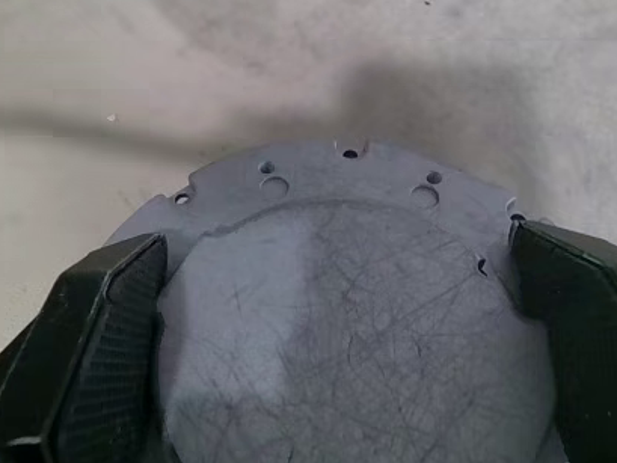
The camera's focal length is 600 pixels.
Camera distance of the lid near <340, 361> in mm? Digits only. 88
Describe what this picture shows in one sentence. A scratched grey disc with small holes along its rim sits between two black gripper fingers, above a pale, smudged surface.
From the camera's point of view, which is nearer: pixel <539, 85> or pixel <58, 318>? pixel <58, 318>
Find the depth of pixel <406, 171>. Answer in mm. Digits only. 113
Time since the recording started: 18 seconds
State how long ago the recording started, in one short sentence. The recording started 18 seconds ago.
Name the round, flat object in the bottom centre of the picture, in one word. Disc
